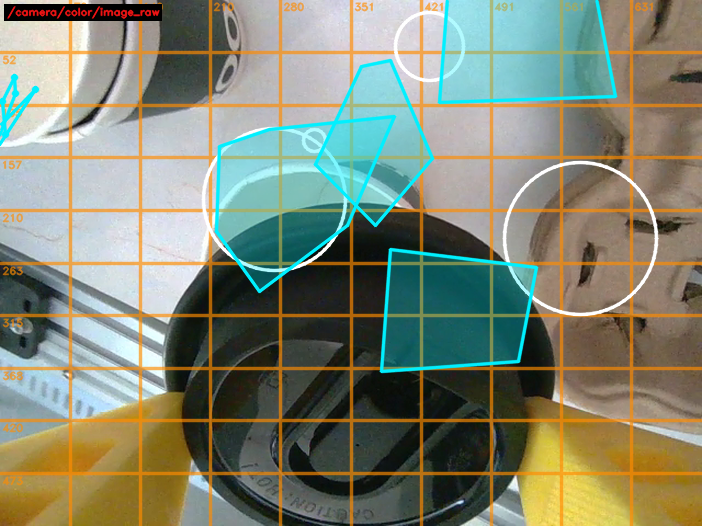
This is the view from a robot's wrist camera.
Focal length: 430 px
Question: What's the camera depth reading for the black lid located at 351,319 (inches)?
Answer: approximately 2.7 in

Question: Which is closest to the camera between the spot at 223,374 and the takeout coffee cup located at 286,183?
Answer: the spot at 223,374

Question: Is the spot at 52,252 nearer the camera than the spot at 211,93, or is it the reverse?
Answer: the spot at 211,93

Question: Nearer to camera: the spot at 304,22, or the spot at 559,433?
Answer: the spot at 559,433

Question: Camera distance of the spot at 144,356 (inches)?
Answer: approximately 12.7 in

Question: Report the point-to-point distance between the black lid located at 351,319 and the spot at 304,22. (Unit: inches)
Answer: approximately 7.9 in

